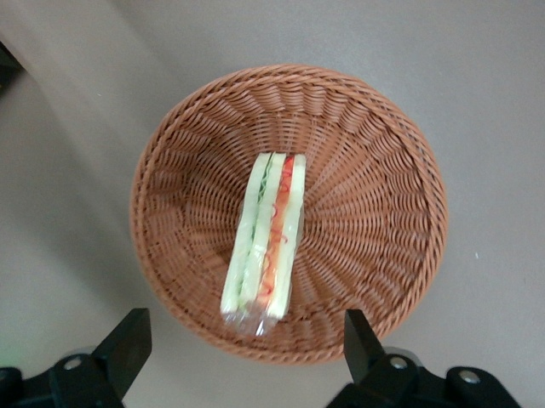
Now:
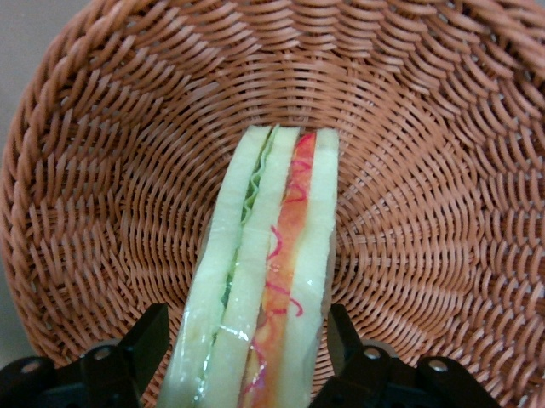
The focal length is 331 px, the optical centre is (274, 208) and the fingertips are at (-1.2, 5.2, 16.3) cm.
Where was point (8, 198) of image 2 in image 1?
[136, 194]
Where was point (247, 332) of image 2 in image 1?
[263, 250]
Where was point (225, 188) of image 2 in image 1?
[249, 186]
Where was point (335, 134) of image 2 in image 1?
[304, 157]
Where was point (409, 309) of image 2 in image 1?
[352, 252]
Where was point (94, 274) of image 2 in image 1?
[172, 237]
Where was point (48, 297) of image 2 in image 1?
[152, 249]
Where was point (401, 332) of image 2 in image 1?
[349, 266]
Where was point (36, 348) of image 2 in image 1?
[147, 276]
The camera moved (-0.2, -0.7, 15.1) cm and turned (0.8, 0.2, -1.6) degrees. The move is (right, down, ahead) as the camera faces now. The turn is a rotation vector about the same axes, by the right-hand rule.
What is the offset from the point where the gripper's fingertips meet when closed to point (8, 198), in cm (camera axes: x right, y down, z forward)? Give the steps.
Match in image 1: (136, 194)
Lens distortion: small
Corrected for the turn = (136, 194) rotated by (-0.8, -0.2, 1.6) degrees = (135, 195)
Parallax in x = 135 - 8 = 127 px
Pixels from centre = 135 - 274 = -139 px
Depth = (focal length * move right - pixels from centre * move ahead) / parallax = (331 * (-0.2) - (-139) * 15.1) / 127 = (-66.2 - (-2098.9)) / 127 = 2032.7 / 127 = 16.0 cm
Right of the camera = (x - centre x) * depth / focal length = (8 - 274) * 16.0 / 331 = -12.9 cm
Down from the camera = (y - centre y) * depth / focal length = (198 - 208) * 16.0 / 331 = -0.5 cm
From the fingertips = (right, down, depth) - fingertips = (-12.9, -0.5, 16.0) - (-1.2, 5.2, 16.3) = (-11.7, -5.7, -0.3) cm
Between the fingers? no
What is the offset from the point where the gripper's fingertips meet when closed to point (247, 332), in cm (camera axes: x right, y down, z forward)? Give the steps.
Match in image 1: (263, 250)
Lens distortion: small
Corrected for the turn = (263, 250) rotated by (-0.8, -0.2, 1.6) degrees = (261, 254)
Parallax in y = 254 - 332 = -78 px
Pixels from centre = 254 - 208 = 46 px
Depth = (focal length * move down - pixels from centre * move ahead) / parallax = (331 * (-0.7) - 46 * 15.1) / (-78) = (-231.7 - 694.6) / (-78) = -926.3 / (-78) = 11.9 cm
Right of the camera = (x - centre x) * depth / focal length = (247 - 274) * 11.9 / 331 = -1.0 cm
Down from the camera = (y - centre y) * depth / focal length = (332 - 208) * 11.9 / 331 = 4.5 cm
From the fingertips = (right, down, depth) - fingertips = (-1.0, 4.5, 11.9) - (-1.2, 5.2, 16.3) = (0.2, -0.7, -4.4) cm
Between the fingers? maybe
